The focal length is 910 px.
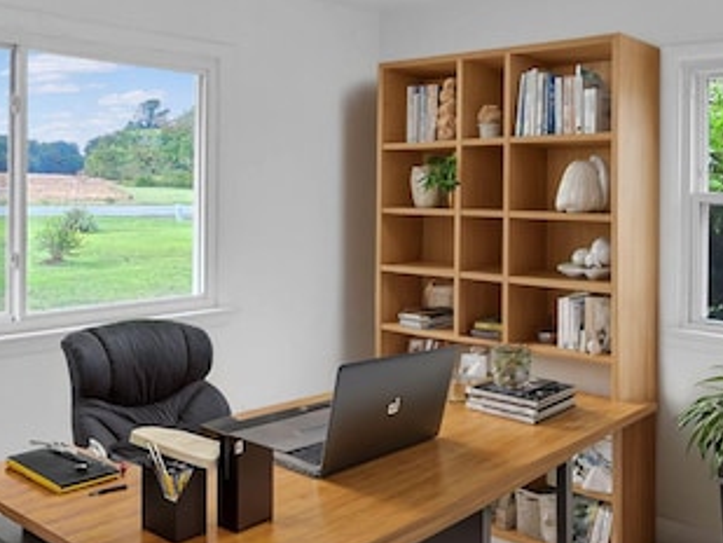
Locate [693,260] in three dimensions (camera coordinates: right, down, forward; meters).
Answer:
(1.42, -0.04, 4.05)

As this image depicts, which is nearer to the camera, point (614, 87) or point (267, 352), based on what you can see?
point (614, 87)

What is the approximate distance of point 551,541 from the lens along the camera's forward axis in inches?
153

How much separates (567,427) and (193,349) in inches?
45.9

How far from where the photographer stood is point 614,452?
374 centimetres

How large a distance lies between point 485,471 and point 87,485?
93 cm

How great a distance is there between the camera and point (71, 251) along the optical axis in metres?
3.63

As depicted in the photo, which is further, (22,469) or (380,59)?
(380,59)

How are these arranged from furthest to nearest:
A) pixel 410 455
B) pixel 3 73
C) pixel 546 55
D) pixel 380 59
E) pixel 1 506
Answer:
pixel 380 59
pixel 546 55
pixel 3 73
pixel 410 455
pixel 1 506

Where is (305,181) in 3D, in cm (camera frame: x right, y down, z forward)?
(-29, -45, 460)

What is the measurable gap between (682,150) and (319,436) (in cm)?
241

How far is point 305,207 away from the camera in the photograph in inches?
182

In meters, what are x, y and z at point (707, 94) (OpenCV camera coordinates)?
(1.45, -0.74, 4.01)

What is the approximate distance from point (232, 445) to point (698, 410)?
8.54ft

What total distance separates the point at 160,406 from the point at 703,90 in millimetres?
2676

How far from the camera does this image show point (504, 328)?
161 inches

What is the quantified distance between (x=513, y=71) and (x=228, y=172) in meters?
1.34

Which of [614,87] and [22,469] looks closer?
[22,469]

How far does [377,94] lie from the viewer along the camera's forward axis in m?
4.67

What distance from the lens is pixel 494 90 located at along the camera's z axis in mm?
4392

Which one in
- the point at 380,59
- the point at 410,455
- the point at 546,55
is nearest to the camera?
the point at 410,455

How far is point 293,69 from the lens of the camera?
450cm

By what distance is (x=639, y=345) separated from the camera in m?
3.92
